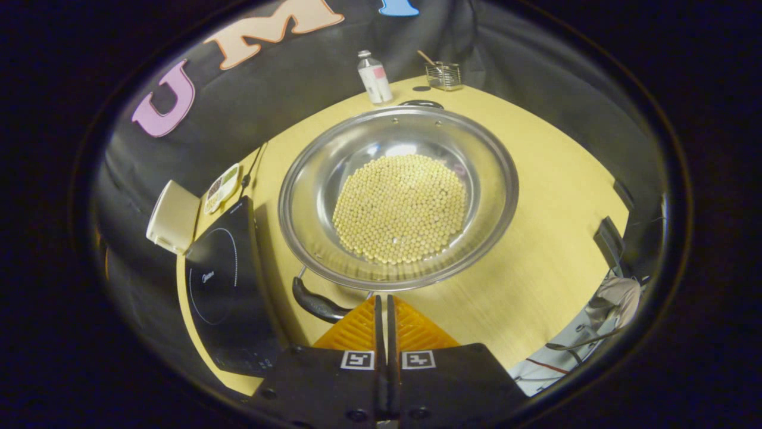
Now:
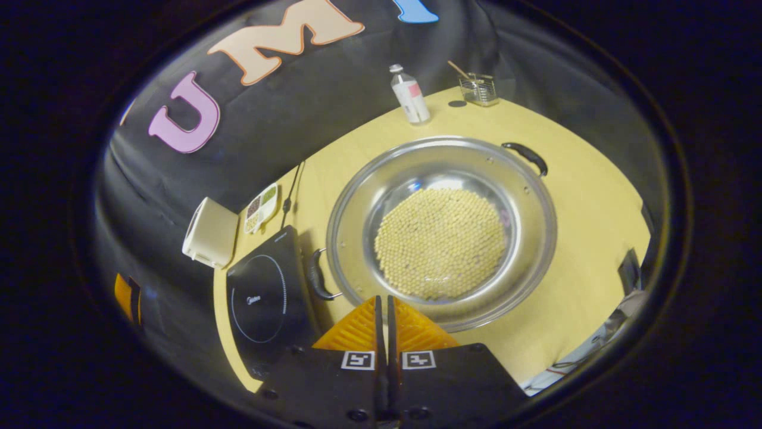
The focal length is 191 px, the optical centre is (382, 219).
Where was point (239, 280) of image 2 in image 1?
[197, 259]
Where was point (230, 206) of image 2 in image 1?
[193, 190]
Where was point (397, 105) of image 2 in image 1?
[363, 88]
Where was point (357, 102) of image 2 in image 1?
[324, 85]
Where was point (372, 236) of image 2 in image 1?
[329, 203]
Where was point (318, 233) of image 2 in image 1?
[274, 203]
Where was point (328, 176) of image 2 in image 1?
[288, 153]
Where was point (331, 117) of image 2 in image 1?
[297, 99]
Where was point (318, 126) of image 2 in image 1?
[283, 108]
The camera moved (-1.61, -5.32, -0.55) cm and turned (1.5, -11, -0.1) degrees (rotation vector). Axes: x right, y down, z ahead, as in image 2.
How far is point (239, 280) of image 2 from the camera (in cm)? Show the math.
Same point in image 1: (197, 259)
Lens distortion: too large to triangulate
Estimated depth ≈ 31.8 cm
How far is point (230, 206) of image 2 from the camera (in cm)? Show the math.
Same point in image 1: (193, 190)
Lens distortion: too large to triangulate
Estimated depth ≈ 55.0 cm
